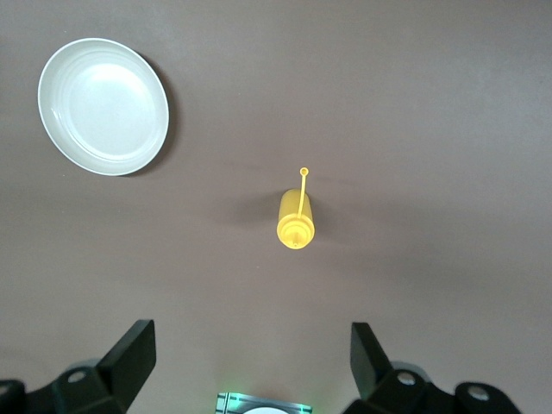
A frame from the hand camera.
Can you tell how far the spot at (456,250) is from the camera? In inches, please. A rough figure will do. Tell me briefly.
Around 23 inches.
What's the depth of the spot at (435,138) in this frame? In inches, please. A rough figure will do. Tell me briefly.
About 21 inches.
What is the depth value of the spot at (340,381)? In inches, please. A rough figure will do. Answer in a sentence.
It's about 26 inches away.
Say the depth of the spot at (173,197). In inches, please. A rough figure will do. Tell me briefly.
Around 22 inches.
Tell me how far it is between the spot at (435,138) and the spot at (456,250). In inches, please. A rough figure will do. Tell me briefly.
Close to 8 inches.
